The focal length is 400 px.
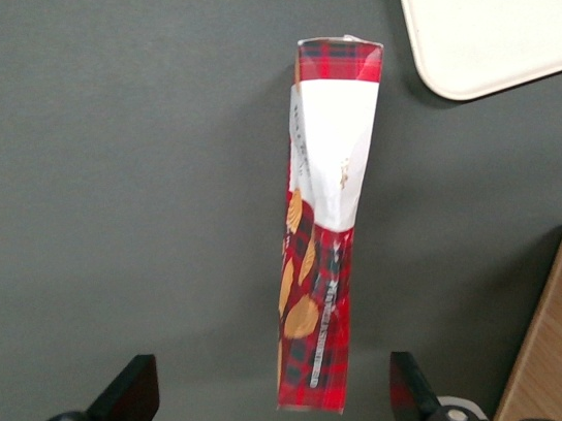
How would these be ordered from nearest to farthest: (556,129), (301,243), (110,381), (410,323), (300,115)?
(300,115), (301,243), (556,129), (410,323), (110,381)

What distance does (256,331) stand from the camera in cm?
33.4

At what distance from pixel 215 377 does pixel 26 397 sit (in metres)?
0.17

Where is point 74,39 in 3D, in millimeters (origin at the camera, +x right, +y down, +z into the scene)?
(-142, -118, 289)

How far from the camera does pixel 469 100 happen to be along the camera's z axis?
28.6 centimetres

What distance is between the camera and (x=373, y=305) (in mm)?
325

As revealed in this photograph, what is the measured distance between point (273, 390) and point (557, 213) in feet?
0.91

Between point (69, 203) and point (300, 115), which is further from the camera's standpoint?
point (69, 203)

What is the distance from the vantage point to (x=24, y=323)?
341mm

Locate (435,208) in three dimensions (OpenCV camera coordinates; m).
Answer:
(0.120, -0.001, 0.304)

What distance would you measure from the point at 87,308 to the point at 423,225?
282 mm

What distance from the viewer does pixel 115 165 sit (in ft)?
1.01

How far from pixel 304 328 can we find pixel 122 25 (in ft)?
0.78

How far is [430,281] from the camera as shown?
0.32 metres

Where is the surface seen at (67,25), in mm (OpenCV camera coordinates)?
(-146, -127, 287)

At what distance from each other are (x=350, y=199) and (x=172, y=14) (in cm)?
18.8

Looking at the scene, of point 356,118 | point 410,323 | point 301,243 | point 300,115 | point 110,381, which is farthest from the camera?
point 110,381

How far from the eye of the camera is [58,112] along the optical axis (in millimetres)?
300

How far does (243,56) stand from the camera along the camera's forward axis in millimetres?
286

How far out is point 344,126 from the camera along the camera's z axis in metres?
0.19

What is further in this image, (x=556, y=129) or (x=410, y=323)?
(x=410, y=323)

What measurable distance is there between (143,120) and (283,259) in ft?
0.48

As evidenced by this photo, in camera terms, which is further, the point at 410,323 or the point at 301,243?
the point at 410,323
